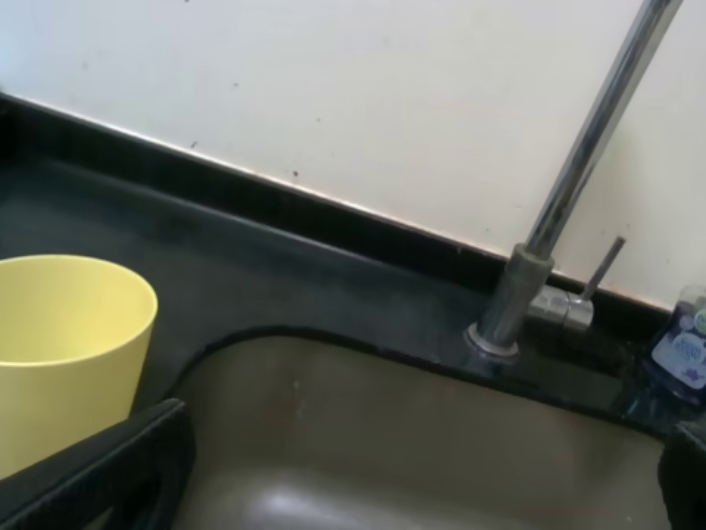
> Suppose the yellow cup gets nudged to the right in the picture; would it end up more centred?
yes
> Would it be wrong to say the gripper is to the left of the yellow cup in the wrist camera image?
yes
